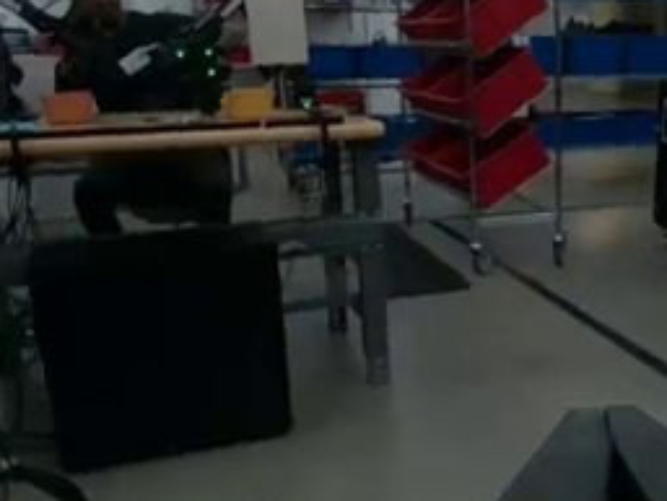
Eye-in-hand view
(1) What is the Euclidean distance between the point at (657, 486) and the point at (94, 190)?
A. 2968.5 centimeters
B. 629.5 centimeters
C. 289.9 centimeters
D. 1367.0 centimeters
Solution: C.
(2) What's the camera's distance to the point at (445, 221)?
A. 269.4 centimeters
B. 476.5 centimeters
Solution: B.
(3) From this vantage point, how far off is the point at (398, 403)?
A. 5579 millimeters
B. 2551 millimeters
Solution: B.
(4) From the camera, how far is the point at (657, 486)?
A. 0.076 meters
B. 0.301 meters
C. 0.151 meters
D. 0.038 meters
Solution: A.
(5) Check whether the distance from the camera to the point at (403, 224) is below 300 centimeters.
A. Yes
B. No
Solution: B.
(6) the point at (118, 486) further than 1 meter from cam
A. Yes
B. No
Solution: A.
